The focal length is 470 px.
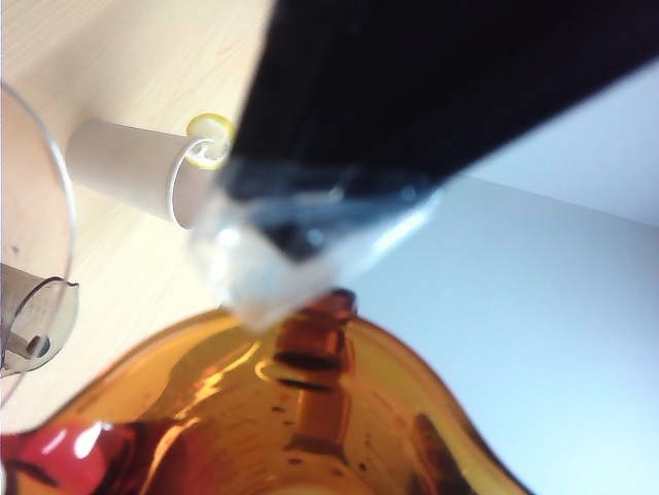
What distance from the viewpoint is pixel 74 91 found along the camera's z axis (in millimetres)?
339

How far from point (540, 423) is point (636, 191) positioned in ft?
1.949

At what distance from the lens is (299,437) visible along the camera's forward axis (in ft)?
0.230

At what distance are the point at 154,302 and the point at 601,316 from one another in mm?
890

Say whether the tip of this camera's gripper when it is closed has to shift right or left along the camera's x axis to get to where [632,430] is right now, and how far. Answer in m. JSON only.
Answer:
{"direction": "right", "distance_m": 0.546}

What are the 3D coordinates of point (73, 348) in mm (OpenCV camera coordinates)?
(-237, 92, 426)

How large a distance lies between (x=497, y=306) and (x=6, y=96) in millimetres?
949

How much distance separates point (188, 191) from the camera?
0.391 meters

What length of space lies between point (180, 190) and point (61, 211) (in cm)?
8.9

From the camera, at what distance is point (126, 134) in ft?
1.132

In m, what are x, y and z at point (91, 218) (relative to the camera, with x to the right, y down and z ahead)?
(-0.206, -0.024, 0.397)

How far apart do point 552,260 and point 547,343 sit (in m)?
0.222

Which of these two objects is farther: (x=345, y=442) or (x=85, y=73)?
(x=85, y=73)

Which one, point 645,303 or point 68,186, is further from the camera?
point 645,303

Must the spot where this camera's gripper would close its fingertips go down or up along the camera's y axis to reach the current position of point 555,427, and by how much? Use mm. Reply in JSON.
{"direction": "down", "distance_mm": 294}

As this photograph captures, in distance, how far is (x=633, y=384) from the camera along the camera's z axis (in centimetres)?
89.6

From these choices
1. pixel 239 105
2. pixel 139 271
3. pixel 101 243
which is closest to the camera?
pixel 101 243

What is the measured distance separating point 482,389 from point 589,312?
0.299m

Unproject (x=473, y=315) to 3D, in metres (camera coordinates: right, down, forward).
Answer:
(0.298, 0.149, 1.013)

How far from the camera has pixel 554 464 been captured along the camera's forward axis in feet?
2.701

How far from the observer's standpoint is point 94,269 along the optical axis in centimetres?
42.2

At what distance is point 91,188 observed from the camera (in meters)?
0.362

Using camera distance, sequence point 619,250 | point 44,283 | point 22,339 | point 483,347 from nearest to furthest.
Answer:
point 44,283 → point 22,339 → point 483,347 → point 619,250

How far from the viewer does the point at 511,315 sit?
1.008m

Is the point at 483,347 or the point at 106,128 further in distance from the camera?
the point at 483,347

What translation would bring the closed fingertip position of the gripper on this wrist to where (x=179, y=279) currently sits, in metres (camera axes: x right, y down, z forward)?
(-0.189, 0.006, 0.501)

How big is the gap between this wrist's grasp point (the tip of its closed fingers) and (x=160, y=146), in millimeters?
285
